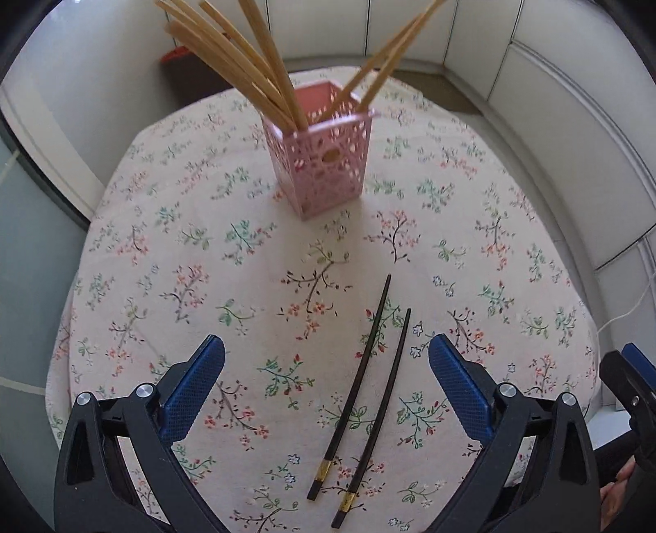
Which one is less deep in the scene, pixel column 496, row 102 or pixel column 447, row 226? pixel column 447, row 226
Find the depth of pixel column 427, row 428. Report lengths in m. ~0.159 m
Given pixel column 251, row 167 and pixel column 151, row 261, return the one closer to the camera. pixel column 151, row 261
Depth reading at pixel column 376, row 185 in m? ~0.254 m
